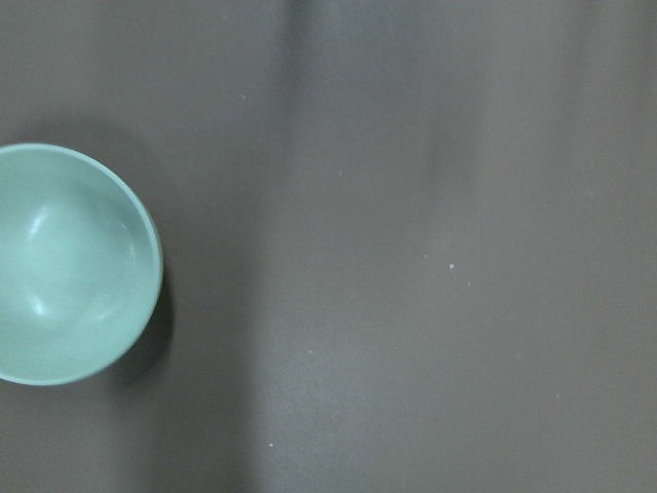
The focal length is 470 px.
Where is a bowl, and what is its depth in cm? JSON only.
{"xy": [80, 251], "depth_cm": 31.5}
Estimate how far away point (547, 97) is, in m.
0.328
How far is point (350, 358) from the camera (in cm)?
33.2
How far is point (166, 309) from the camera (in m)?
0.325
